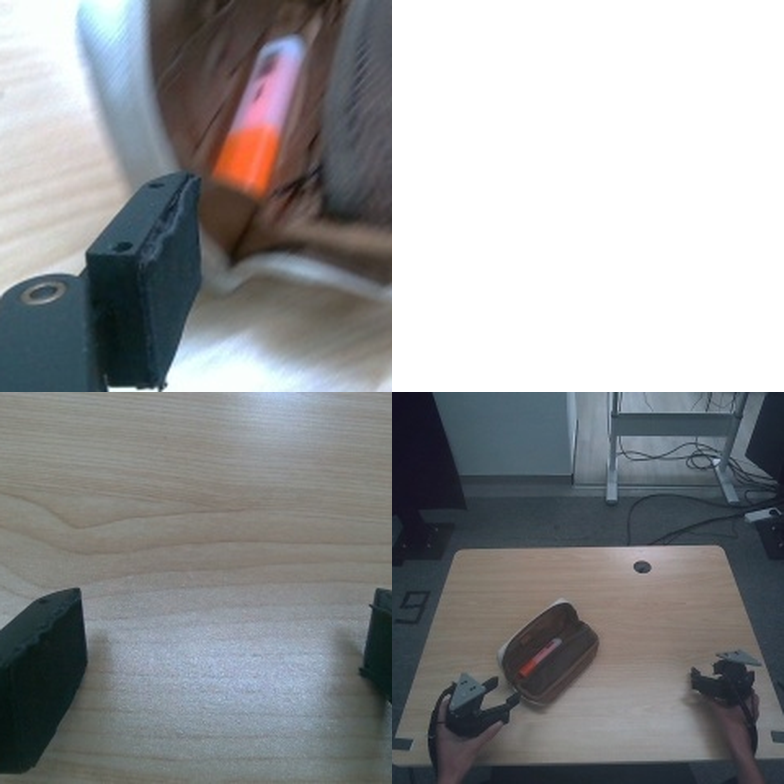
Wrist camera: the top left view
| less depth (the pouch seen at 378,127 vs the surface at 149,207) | The surface at 149,207 |
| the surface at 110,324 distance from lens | 8.2 cm |
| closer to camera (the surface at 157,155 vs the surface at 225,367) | The surface at 157,155 |
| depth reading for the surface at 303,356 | 15.8 cm |
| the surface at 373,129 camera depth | 15.6 cm |
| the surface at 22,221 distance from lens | 20.5 cm |
